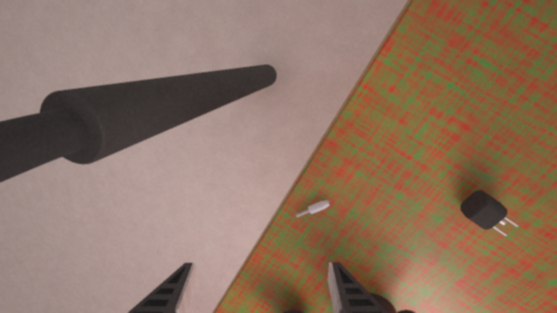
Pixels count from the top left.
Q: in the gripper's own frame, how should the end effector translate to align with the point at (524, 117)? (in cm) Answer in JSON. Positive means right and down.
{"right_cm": 22.4, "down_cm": -4.8}
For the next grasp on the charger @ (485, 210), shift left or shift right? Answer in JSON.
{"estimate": "right"}
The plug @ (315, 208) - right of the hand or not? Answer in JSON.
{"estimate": true}
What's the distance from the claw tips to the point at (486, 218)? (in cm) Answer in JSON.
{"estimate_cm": 22.6}
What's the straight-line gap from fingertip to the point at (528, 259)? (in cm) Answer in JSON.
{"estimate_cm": 30.3}
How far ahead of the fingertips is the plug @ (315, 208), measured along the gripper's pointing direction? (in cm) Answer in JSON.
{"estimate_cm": 15.1}
